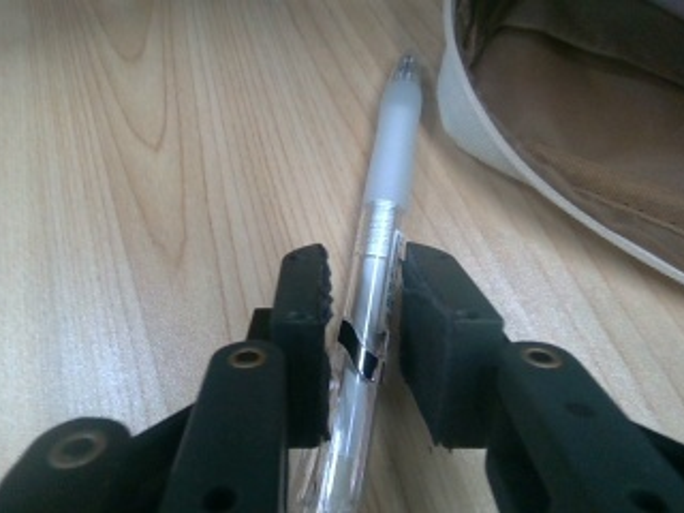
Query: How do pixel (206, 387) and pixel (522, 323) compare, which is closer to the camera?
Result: pixel (206, 387)
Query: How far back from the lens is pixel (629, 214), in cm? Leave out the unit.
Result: 11.1
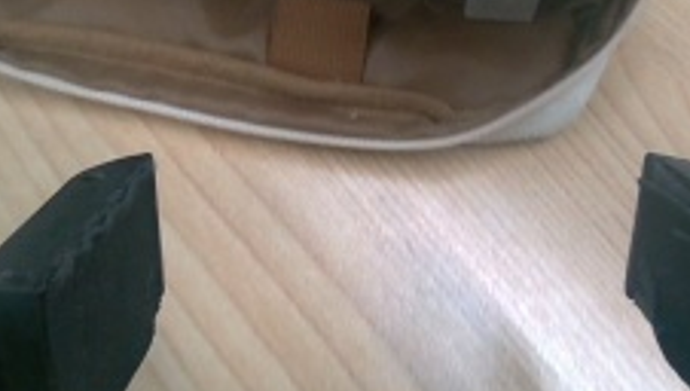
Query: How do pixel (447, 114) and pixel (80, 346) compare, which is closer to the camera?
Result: pixel (80, 346)
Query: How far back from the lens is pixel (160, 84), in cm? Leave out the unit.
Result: 17.4
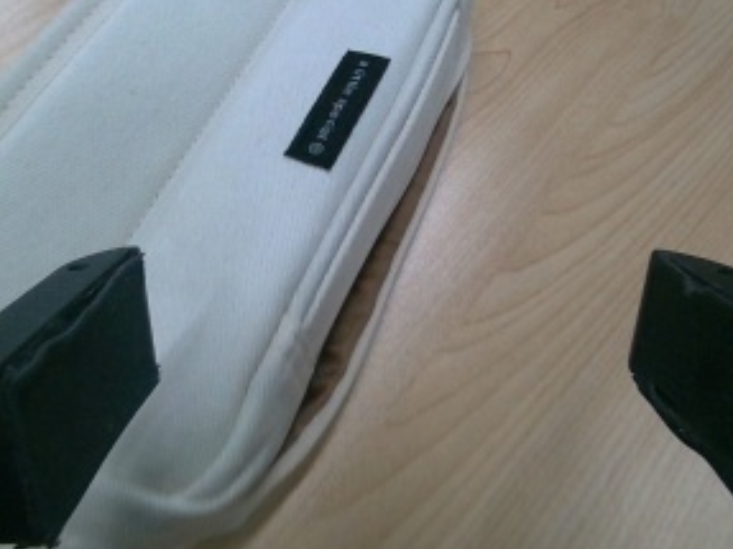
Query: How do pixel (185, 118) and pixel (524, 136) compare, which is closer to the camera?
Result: pixel (185, 118)
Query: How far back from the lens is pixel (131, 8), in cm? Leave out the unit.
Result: 19.7
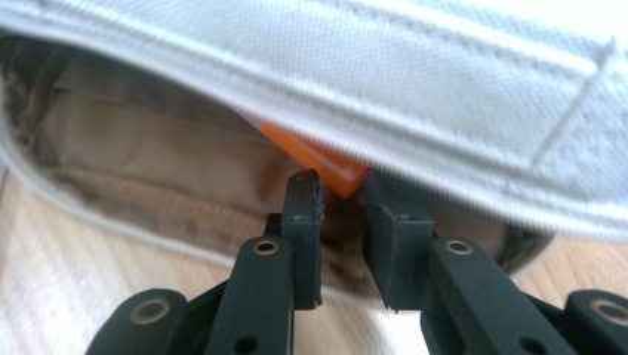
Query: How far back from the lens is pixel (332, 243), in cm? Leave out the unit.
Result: 12.1
